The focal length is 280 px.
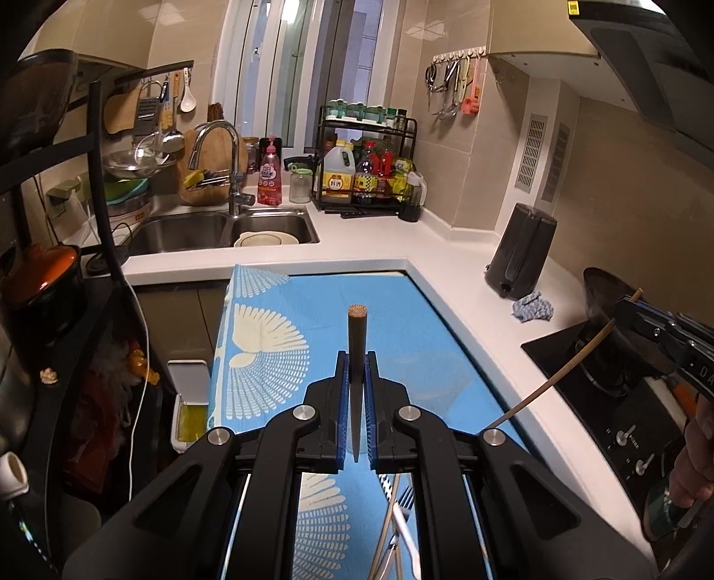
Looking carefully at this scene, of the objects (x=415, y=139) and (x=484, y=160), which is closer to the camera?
(x=484, y=160)

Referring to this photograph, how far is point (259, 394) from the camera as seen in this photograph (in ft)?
1.335

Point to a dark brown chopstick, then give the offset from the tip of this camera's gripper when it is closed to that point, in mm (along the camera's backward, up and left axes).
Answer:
(356, 330), offset (26, 19, 0)

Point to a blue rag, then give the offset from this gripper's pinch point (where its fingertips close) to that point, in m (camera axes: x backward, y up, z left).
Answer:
[531, 308], offset (-0.482, -0.013, -0.454)

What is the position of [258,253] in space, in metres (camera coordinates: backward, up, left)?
(-0.697, 0.098, 0.265)

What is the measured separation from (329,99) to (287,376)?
1171 millimetres

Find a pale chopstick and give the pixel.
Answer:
[562, 370]

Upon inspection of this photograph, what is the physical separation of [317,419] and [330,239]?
2.557 ft

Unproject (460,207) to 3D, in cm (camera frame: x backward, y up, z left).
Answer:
(-87.8, 28.6, -35.8)

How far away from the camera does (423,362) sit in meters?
0.523

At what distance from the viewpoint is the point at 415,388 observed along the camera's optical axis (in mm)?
468

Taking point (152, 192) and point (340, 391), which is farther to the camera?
point (152, 192)

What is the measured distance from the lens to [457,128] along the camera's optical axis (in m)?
0.798

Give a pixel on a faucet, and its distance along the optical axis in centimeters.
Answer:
(232, 170), 87.2 centimeters

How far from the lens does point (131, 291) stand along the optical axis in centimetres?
54.5

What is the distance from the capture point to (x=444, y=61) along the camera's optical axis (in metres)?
0.746

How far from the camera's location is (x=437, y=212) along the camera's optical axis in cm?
98.7

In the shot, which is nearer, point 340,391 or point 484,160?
point 340,391

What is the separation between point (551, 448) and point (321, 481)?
0.374 m

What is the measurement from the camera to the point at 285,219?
1.017m

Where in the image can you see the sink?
(223, 228)

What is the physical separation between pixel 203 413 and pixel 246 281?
59.2cm

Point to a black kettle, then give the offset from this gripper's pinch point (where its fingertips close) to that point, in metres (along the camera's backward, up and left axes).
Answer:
[522, 250], offset (-0.449, 0.132, -0.403)
